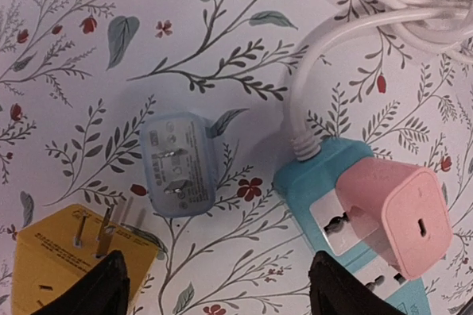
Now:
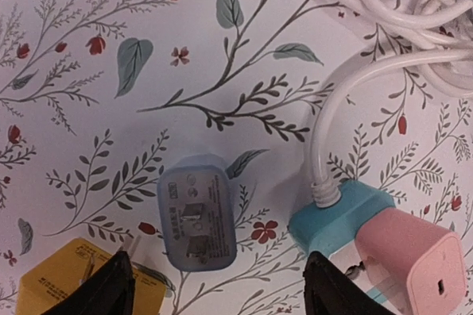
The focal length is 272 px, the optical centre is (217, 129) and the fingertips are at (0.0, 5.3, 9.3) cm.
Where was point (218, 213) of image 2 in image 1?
[195, 157]
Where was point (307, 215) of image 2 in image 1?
[289, 170]
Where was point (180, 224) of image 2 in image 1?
[162, 170]
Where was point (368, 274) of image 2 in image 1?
[353, 227]
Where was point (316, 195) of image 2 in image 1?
[296, 149]
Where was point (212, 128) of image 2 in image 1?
[195, 91]
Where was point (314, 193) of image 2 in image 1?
[294, 147]
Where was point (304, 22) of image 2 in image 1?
out of view
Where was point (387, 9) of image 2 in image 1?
out of view
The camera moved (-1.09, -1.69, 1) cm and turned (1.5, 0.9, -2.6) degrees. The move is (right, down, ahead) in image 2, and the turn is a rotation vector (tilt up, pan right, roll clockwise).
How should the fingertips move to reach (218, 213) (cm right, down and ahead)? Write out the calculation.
In image 1: (195, 157)
Lens distortion: small
Without the rotation = (195, 157) rotated by (-1.5, -0.9, 2.6) degrees = (189, 163)
Shift in y = 163 - 213 = -50 px
Pixels from centre = 163 - 129 = 34 px
Depth = (focal length * move down - pixels from centre * move ahead) / shift = (272 * (-1.69) - 34 * 1) / (-50) = (-459.68 - 34) / (-50) = -493.68 / (-50) = 9.9 cm
Right of the camera: about 0.0 cm
Down from the camera: about 3.2 cm
From the fingertips = (right, down, depth) - fingertips = (0.0, 3.2, 9.9) - (0.0, 5.3, 9.3) = (0.0, -2.1, 0.6) cm
Would closing now pinch that exact spot? maybe
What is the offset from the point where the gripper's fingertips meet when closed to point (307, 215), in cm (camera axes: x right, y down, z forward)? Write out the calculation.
In image 1: (289, 170)
Lens distortion: too large to triangulate
Depth: about 12.5 cm
Right of the camera: about 4.4 cm
Down from the camera: about 4.3 cm
From the fingertips = (right, down, depth) - fingertips = (4.4, 4.3, 12.5) - (0.0, 5.3, 9.3) = (4.4, -1.0, 3.2) cm
Would closing now pinch that exact spot? no
